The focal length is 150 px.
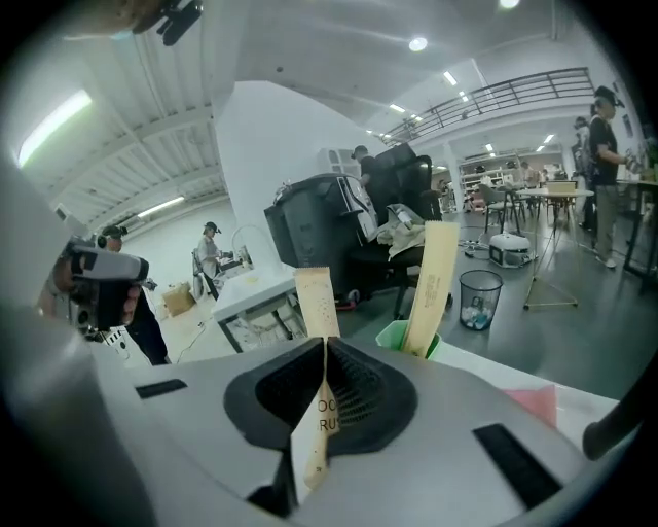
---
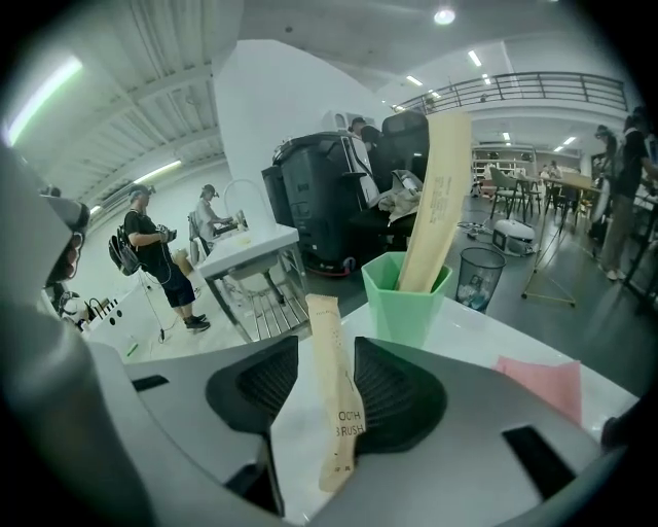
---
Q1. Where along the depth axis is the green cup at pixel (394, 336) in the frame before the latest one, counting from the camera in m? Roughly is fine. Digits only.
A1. 0.18

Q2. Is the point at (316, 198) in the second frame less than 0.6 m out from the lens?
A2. nope

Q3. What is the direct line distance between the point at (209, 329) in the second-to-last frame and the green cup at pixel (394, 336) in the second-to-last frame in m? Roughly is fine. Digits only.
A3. 2.93

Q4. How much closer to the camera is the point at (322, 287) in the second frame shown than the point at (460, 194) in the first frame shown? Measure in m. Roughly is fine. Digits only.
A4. 2.61

